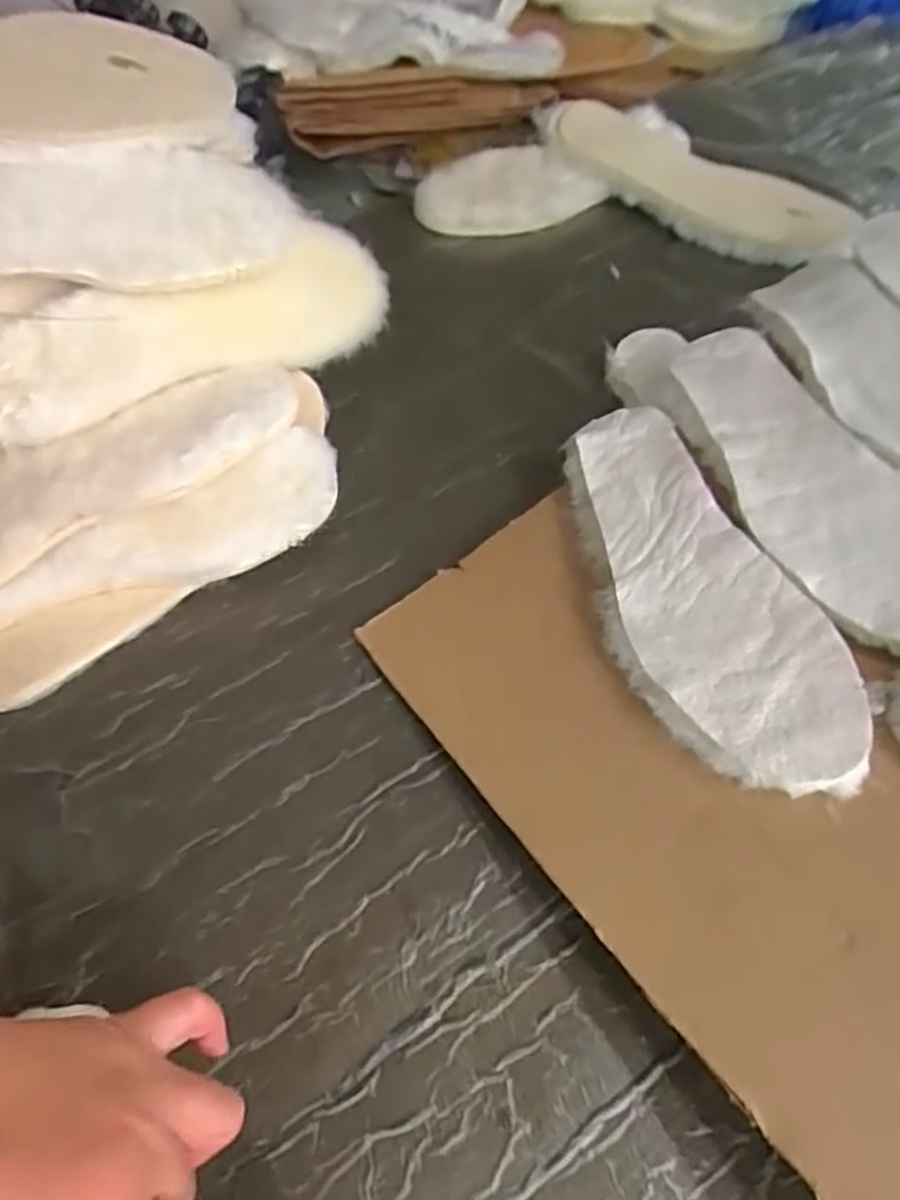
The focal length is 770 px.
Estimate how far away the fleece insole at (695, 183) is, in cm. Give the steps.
Edges: (540, 115), (844, 250)
Real span ≈ 29.0 cm
Apparent span = √((844 - 540)² + (250 - 115)²) = 333 px
Depth = focal length · real span / apparent span = 770 · 29.0 / 333 = 67.1 cm
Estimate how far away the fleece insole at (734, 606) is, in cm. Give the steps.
Edges: (566, 441), (852, 795)
Real span ≈ 25.3 cm
Apparent span = √((852 - 566)² + (795 - 441)²) = 455 px
Depth = focal length · real span / apparent span = 770 · 25.3 / 455 = 42.8 cm
